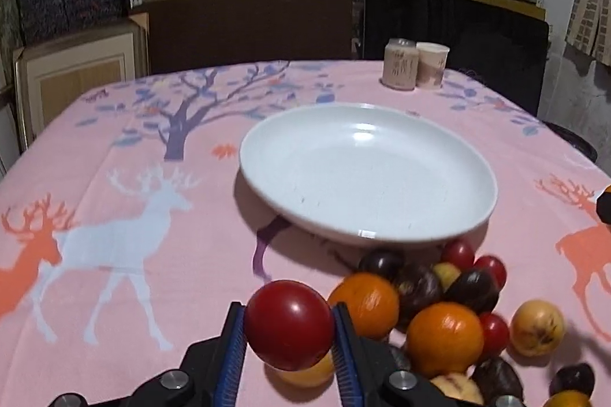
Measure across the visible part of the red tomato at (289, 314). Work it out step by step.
Real span ~ 3.0 cm
Edge pixels: (289, 280), (289, 370)
Span in the image = 370 - 280 = 90 px
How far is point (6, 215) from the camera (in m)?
0.290
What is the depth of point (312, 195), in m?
0.325
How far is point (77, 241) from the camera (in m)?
0.278
